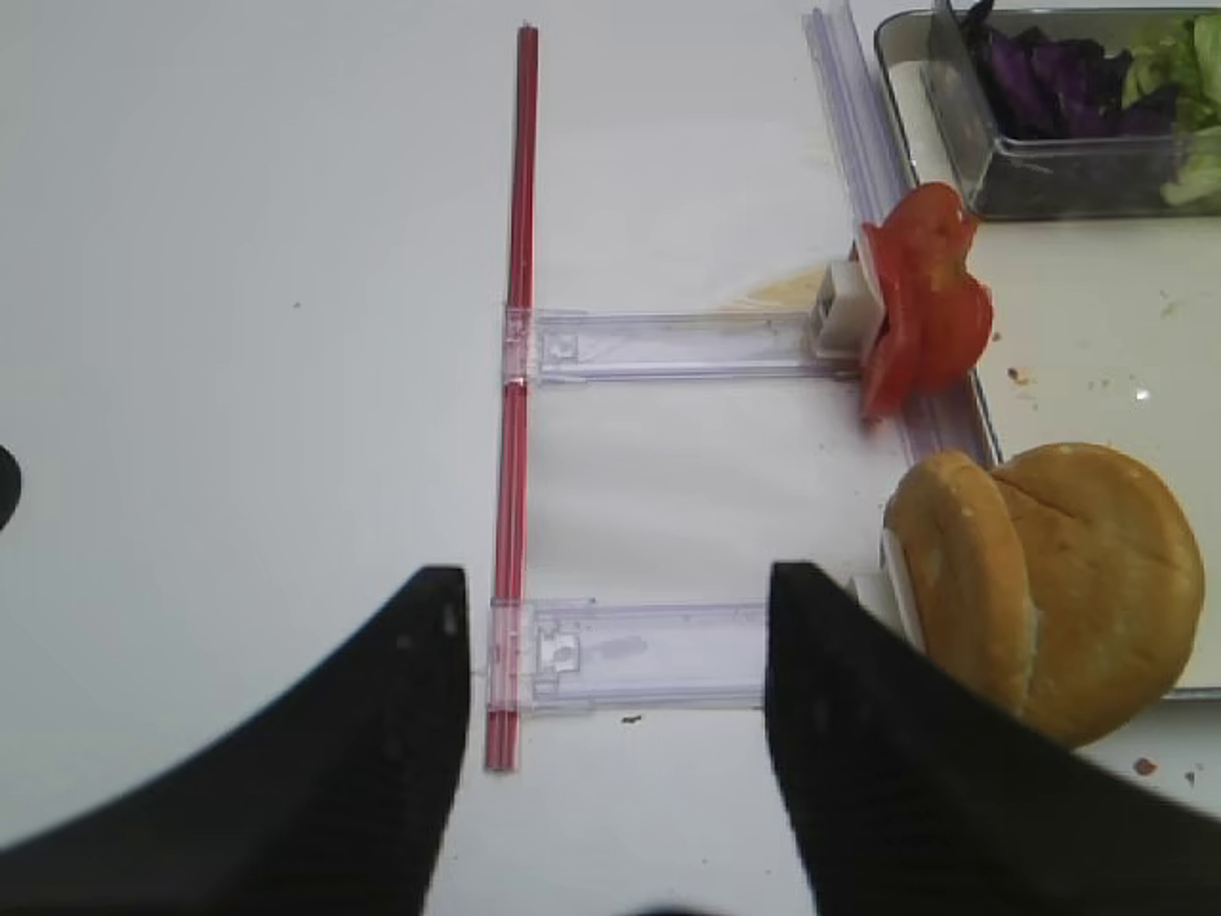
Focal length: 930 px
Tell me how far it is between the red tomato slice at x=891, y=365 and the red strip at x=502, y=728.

193mm

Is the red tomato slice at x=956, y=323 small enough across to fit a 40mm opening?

yep

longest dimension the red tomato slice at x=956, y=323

38mm

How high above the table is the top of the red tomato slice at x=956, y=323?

55mm

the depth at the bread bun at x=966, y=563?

258mm

